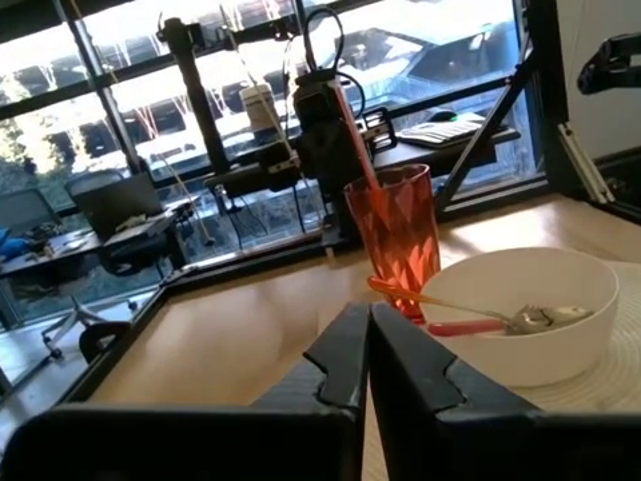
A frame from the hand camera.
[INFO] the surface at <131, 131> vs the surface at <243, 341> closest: the surface at <243, 341>
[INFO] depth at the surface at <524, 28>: 66.7 cm
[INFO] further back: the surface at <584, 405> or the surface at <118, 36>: the surface at <118, 36>
